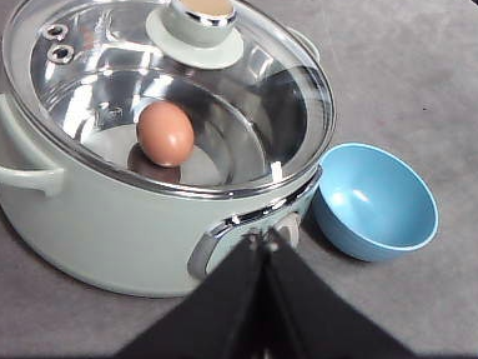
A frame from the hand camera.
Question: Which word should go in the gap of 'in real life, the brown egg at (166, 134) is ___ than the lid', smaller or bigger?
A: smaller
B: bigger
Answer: A

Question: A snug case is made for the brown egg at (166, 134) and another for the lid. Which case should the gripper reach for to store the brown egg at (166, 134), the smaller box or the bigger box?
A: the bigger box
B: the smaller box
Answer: B

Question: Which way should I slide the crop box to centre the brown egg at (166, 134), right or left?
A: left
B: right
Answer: A

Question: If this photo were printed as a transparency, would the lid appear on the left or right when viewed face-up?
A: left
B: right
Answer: A

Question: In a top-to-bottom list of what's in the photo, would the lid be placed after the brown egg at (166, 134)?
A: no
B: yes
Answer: A

